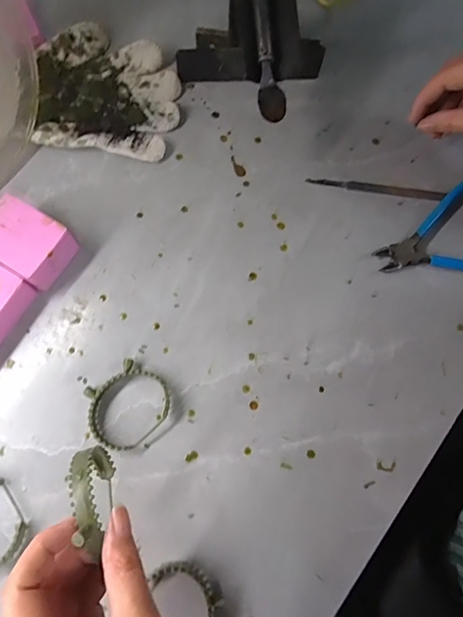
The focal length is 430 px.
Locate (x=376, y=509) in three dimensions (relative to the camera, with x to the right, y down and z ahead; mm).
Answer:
(113, 157, 335)

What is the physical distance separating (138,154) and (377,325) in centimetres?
27.9

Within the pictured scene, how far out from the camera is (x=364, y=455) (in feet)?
1.143

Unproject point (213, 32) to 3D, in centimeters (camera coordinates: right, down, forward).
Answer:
(-1.8, -27.5, 42.7)

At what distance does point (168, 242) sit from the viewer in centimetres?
40.3

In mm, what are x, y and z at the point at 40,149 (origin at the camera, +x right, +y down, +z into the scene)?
(-189, -158, 426)

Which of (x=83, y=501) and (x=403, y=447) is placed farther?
(x=403, y=447)

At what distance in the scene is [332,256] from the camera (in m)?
0.397

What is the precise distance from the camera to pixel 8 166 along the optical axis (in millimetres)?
415

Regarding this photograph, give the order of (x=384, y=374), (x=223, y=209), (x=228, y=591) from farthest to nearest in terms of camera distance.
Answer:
1. (x=223, y=209)
2. (x=384, y=374)
3. (x=228, y=591)

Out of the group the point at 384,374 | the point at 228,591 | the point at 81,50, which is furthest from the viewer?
the point at 81,50

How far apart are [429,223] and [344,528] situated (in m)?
0.274

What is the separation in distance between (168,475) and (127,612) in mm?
129

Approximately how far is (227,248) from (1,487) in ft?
0.892

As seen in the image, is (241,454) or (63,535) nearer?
(63,535)

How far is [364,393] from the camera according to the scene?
36.2cm

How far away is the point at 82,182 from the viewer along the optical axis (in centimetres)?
42.1

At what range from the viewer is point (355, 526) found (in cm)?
33.1

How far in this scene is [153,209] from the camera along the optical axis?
1.358ft

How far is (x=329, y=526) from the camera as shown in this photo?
33.2cm

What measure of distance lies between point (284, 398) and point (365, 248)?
6.23 inches

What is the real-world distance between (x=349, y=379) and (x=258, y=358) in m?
0.079
